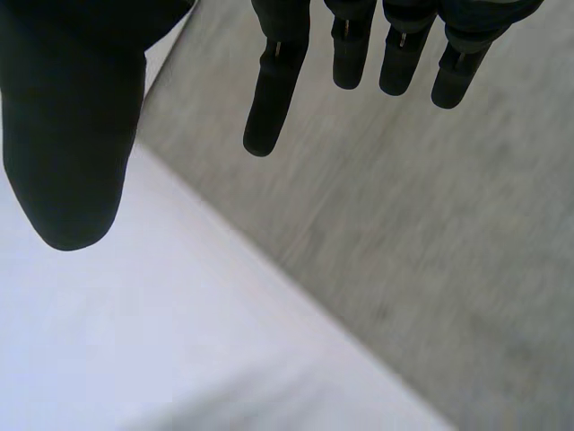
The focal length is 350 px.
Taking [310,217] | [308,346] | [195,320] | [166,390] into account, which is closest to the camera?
[166,390]

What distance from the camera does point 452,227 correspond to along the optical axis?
57.5 cm

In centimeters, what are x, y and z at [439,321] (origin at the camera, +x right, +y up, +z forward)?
(25.2, -17.7, 57.1)

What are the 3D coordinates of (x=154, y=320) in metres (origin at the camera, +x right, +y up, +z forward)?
(-0.132, -0.110, 0.360)

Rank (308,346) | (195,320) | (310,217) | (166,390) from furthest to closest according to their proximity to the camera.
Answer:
(310,217) > (308,346) > (195,320) > (166,390)

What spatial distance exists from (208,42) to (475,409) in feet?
3.017

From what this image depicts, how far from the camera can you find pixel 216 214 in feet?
2.590

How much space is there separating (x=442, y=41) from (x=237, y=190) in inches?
19.02

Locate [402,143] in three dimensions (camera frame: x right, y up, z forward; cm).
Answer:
(21.0, 12.3, 62.5)

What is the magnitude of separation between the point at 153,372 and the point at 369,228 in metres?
0.439

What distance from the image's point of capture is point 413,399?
0.559 m

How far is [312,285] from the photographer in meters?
0.677

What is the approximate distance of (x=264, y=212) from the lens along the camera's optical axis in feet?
2.431

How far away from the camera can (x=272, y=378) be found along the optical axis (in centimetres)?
38.6

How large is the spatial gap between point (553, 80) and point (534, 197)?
18.1cm

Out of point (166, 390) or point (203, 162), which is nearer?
point (166, 390)

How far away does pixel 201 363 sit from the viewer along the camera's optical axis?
0.347 m

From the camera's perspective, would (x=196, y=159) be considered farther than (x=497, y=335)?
Yes

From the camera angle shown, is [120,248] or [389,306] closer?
[120,248]

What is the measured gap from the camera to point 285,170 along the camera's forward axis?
727mm

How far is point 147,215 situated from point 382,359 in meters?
0.462

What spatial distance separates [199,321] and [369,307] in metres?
0.337

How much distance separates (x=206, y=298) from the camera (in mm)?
450
